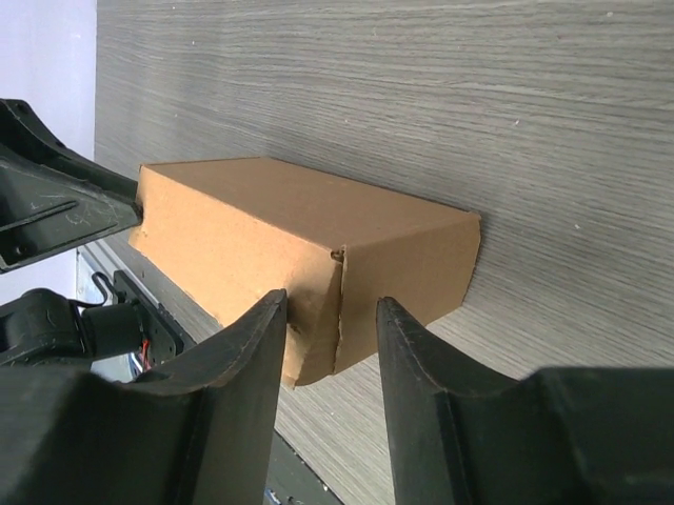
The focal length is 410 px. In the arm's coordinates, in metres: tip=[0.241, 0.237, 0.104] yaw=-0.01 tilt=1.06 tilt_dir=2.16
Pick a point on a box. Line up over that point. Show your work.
Box: pixel (235, 230)
Where the gripper would land: (330, 301)
Gap right in the image ≈ -0.046 m
Gap up in the image ≈ 0.026 m
Image right, in the arm's axes = (cos(yaw), sin(yaw)) = (cos(-0.01), sin(-0.01)) = (1.000, -0.010)
Image up, in the arm's axes = (-sin(yaw), cos(yaw)) = (0.010, 1.000)
Move = gap right × image right + gap up × image up = -0.046 × (1.000, -0.010) + 0.026 × (0.010, 1.000) = (-0.046, 0.026) m
Target = tip + move = (0.241, 0.237) + (-0.046, 0.026) = (0.195, 0.263) m
Length of the move = √((-0.046)² + 0.026²) = 0.053 m
Already lined up (within 0.02 m)? 0.053 ≥ 0.02, so no
